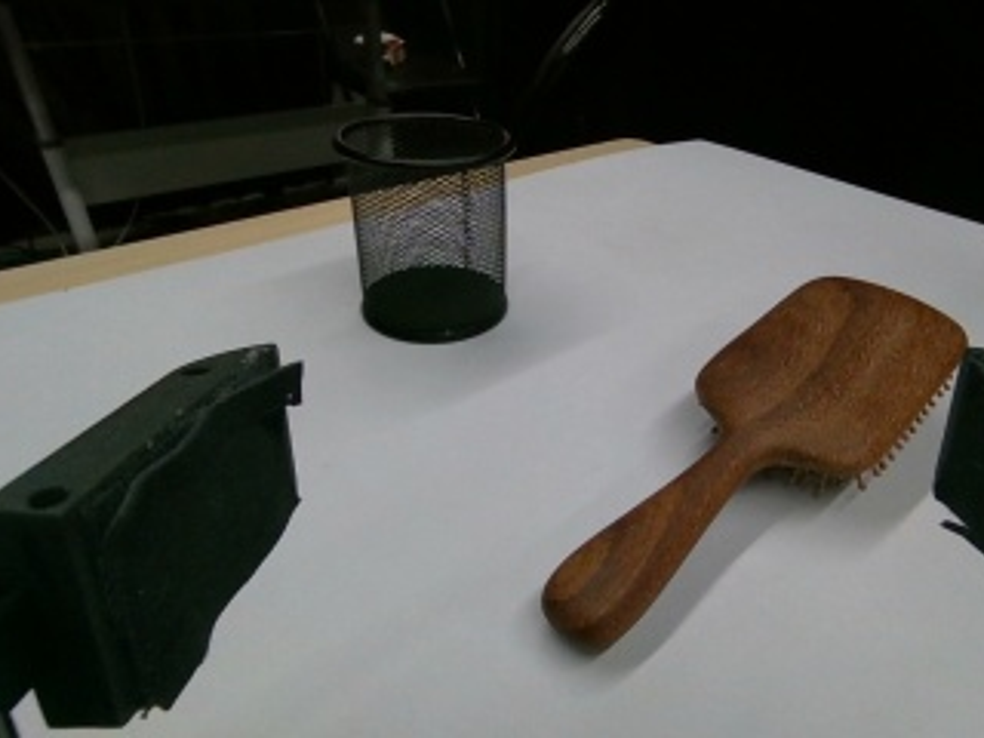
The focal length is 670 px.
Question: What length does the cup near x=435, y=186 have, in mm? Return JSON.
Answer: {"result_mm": 127}

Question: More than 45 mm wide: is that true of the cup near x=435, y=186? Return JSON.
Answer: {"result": true}

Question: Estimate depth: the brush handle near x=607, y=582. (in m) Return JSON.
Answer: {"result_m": 0.210}

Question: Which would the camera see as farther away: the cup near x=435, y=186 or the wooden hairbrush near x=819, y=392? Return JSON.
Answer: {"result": "cup"}

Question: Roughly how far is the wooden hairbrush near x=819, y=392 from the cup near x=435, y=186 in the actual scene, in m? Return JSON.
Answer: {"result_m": 0.193}

